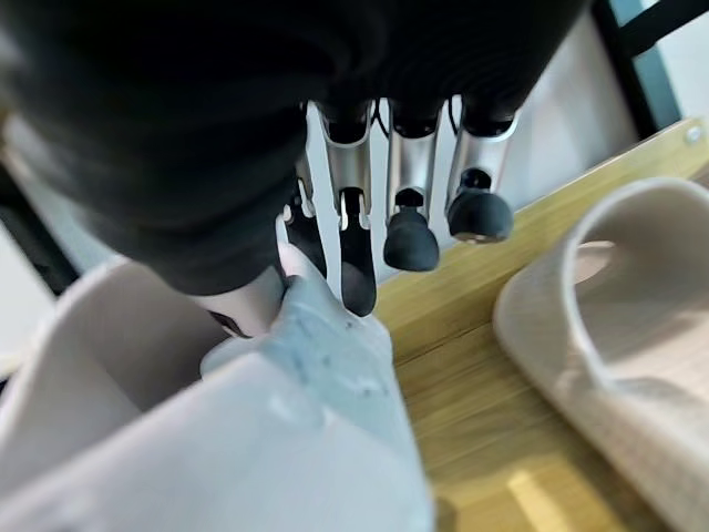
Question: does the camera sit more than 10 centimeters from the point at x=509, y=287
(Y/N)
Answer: Y

